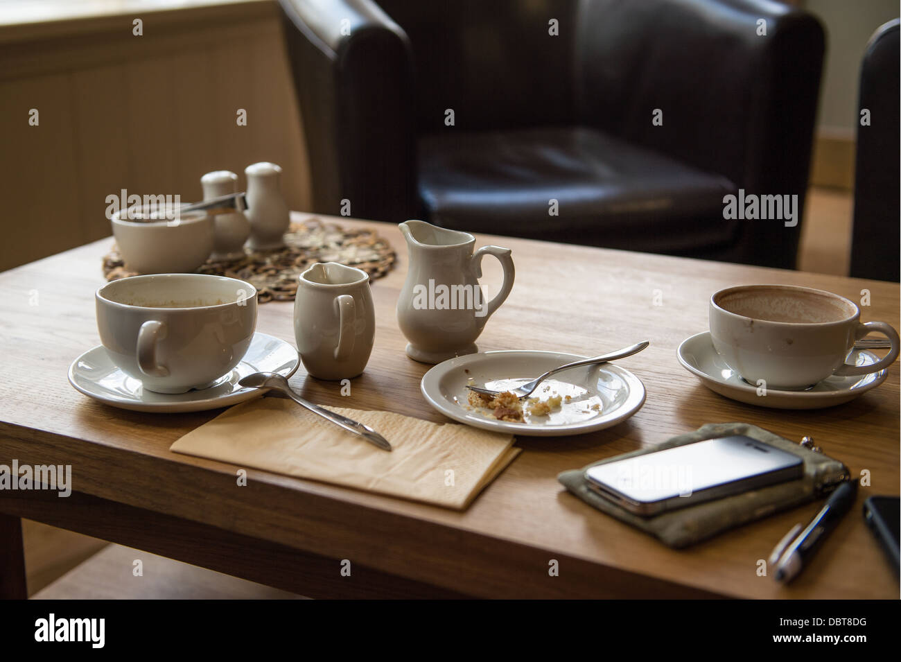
object length the smartphone located at <693, 473>:
11 centimetres
true length of the brown paper napkin:
19 centimetres
the white saucer located at <215, 396> camera distance:
80 centimetres
the woven placemat z-depth:
116 centimetres
